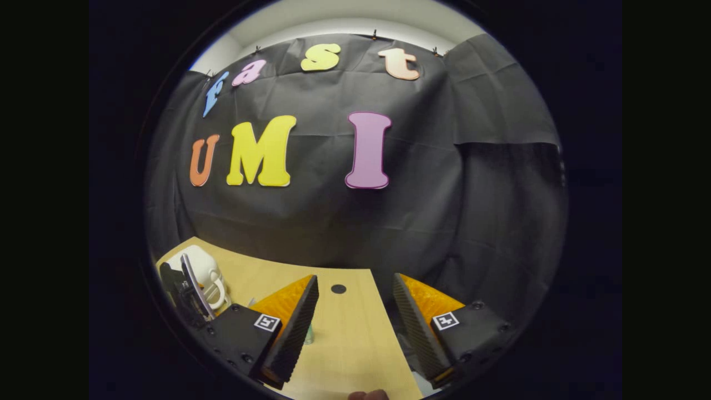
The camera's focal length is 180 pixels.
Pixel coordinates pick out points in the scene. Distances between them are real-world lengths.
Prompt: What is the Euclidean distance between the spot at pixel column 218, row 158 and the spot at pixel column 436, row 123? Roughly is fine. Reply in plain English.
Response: 41 inches

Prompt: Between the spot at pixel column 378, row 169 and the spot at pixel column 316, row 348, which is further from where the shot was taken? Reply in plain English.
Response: That's the spot at pixel column 378, row 169.

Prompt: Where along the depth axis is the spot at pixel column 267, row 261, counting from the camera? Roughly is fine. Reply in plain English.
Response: Its depth is about 30 inches.

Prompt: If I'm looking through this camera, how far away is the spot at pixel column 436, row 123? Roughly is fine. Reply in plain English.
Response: The camera is 27 inches from the spot at pixel column 436, row 123.

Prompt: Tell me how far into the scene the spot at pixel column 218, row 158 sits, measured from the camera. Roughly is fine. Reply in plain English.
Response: 25 inches.

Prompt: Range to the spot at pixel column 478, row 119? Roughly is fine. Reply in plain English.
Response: Approximately 23 inches.

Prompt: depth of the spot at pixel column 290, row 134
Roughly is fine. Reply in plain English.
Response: Estimated at 25 inches.

